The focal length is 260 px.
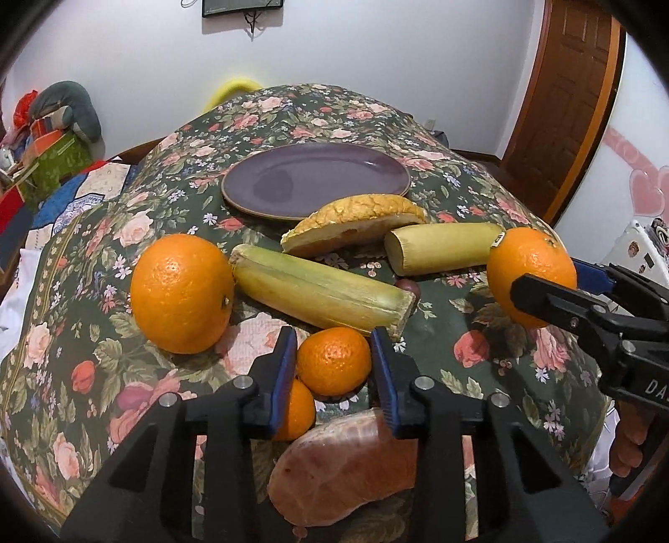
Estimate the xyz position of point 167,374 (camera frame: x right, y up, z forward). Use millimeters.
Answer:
(-92, -58, 111)

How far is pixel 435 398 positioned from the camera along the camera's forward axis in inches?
2.61

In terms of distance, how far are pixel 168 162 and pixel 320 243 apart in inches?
15.80

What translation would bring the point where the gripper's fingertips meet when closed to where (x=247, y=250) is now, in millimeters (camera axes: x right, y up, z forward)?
(-53, 46, 21)

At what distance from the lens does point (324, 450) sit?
0.08m

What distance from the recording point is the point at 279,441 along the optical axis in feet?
0.32

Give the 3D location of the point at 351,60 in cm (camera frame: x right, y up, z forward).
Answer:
(9.1, 114.9, 106.7)

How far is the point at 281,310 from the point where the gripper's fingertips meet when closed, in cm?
3.6

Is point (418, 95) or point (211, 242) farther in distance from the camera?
point (418, 95)

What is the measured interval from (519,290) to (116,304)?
0.782 ft

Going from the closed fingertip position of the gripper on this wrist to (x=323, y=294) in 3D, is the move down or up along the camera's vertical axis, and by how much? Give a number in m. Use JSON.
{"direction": "up", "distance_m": 0.022}

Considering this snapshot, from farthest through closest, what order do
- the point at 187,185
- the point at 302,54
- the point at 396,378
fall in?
the point at 302,54 → the point at 187,185 → the point at 396,378

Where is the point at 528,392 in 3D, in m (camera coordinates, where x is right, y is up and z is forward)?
(0.121, -0.077, 0.113)

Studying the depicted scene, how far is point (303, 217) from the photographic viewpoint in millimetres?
183

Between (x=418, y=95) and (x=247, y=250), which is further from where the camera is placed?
(x=418, y=95)

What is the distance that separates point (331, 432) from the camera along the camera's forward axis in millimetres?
89

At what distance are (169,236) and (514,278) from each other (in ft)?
0.59

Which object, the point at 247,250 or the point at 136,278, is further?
the point at 247,250

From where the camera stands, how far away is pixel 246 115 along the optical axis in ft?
1.50

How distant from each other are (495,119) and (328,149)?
6.919 ft

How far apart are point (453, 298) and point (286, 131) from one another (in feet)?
1.28

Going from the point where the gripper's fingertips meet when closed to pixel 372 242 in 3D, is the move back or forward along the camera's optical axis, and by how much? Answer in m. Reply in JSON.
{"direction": "forward", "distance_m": 0.057}

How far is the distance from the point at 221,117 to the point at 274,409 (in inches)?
23.47

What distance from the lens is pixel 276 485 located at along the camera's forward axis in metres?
0.07

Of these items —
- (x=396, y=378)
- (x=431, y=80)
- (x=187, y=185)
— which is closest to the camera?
(x=396, y=378)

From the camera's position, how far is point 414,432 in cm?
6.2

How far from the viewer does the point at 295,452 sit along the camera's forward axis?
0.08m
